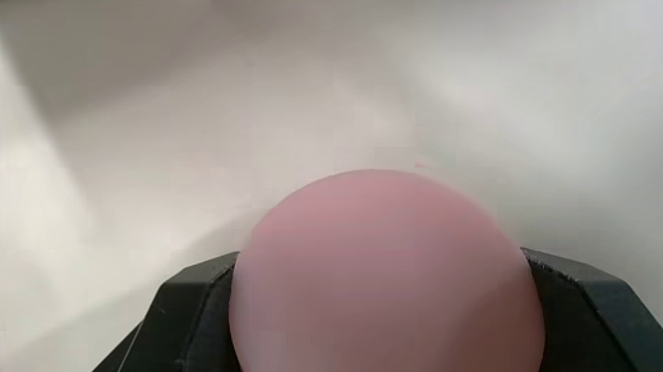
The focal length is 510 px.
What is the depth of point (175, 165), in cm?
12.0
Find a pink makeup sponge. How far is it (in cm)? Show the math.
Pixel: (388, 318)
Opposite edges: (242, 366), (532, 280)
Apparent size = sqrt((532 - 242)**2 + (366 - 280)**2) = 302 px
Real size ~ 5.1 cm
Depth = focal length * real size / apparent size = 510 * 5.1 / 302 = 8.6 cm
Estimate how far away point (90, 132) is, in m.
0.13
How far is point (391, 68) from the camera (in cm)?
14.2
